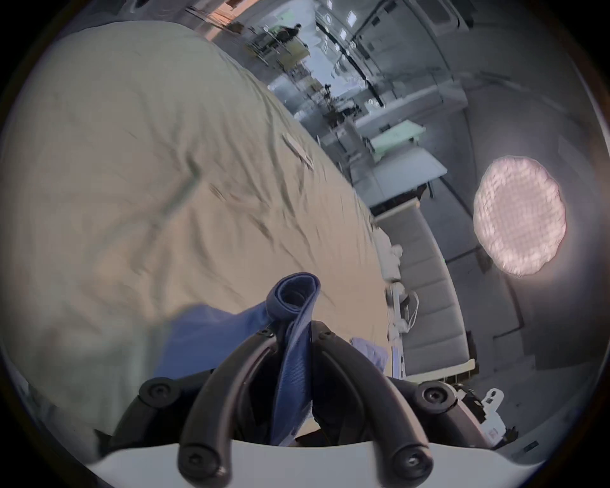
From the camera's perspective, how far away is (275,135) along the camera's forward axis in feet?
1.698

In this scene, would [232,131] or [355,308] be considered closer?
[232,131]

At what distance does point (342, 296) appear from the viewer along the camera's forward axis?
461 millimetres

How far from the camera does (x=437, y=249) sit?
0.905 metres

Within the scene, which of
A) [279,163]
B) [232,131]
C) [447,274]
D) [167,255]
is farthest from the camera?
[447,274]

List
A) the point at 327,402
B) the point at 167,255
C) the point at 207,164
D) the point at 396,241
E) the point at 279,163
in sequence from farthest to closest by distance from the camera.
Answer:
the point at 396,241 → the point at 279,163 → the point at 207,164 → the point at 167,255 → the point at 327,402

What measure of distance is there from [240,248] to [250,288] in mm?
60

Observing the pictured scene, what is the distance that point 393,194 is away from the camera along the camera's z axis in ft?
8.958

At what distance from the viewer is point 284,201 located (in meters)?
0.410

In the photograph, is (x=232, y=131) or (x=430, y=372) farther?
(x=430, y=372)

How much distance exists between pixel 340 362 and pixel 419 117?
6968 mm

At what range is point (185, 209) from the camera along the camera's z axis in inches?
7.95

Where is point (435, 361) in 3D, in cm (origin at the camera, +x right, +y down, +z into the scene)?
(63.9, 57.3, 60.8)

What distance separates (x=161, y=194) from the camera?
17.7cm

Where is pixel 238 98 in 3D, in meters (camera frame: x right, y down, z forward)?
(-0.212, -0.461, 0.420)

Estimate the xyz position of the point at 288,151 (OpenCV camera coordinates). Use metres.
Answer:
(-0.055, -0.314, 0.551)

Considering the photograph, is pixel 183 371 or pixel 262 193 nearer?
pixel 183 371

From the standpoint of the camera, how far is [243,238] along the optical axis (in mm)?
271

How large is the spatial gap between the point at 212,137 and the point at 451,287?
3.821 ft

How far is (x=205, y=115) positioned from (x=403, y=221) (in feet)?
4.196

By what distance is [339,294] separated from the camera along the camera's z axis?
0.455 m

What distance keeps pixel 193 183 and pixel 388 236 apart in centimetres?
123.3

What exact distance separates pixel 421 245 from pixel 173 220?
3.944 feet
